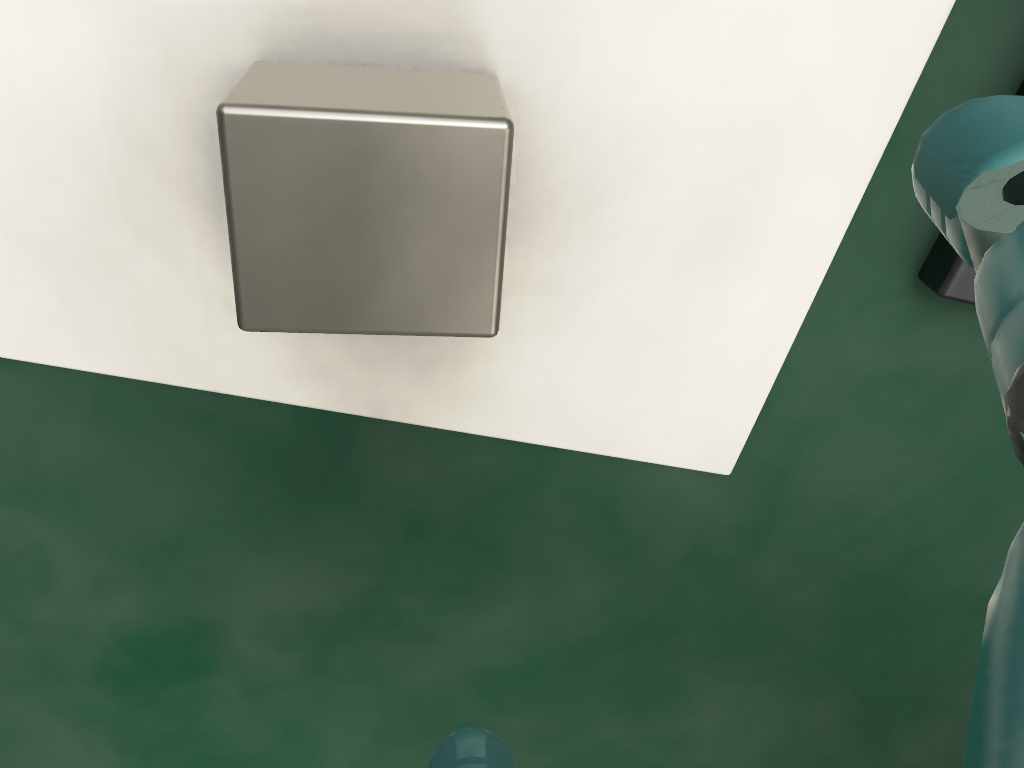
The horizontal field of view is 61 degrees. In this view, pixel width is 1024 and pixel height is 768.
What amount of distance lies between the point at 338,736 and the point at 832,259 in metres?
0.24

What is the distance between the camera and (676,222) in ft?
0.73

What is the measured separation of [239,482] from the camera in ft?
0.84

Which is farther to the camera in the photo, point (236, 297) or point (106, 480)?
point (106, 480)

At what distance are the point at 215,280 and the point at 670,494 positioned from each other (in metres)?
0.15

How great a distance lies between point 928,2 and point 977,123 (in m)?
0.11

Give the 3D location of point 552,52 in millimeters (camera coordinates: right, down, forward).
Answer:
(9, -76, 198)

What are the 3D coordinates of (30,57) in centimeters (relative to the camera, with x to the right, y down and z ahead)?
(-10.5, -7.1, 18.9)

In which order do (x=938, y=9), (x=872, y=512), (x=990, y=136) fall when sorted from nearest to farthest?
(x=990, y=136), (x=938, y=9), (x=872, y=512)

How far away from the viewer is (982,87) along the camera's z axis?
0.21m

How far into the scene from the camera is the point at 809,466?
27.2cm

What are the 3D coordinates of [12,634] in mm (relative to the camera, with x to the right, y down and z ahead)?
(-162, 81, 281)

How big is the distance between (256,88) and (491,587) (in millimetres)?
178

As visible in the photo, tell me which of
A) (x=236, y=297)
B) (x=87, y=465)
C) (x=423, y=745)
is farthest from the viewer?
(x=423, y=745)

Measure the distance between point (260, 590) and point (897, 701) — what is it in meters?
0.25

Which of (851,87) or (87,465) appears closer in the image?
(851,87)

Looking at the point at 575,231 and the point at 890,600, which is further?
the point at 890,600

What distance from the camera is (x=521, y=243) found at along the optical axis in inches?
8.72

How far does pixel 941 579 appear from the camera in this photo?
0.30m

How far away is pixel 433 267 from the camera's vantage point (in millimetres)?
179

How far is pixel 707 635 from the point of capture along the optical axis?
0.31 meters

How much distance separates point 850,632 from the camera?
12.41 inches

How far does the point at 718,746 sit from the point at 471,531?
0.502 feet
